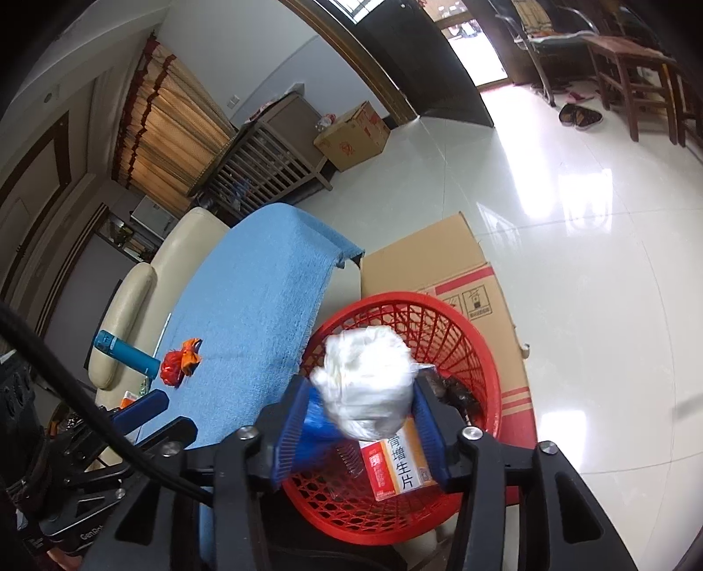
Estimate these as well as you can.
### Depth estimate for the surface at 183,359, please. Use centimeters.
40

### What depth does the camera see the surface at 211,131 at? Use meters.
2.32

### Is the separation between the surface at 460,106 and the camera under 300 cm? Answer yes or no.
yes

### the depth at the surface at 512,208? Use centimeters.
89

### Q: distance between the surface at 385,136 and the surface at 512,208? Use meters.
1.61

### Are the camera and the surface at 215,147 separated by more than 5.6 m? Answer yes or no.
no

